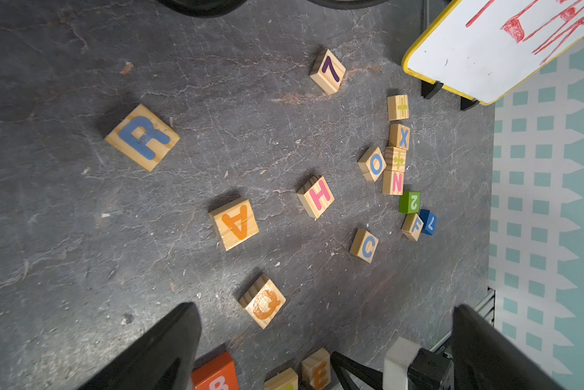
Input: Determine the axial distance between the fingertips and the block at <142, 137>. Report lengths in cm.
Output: 9.5 cm
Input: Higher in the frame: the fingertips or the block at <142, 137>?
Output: the block at <142, 137>
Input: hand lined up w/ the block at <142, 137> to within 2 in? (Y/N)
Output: N
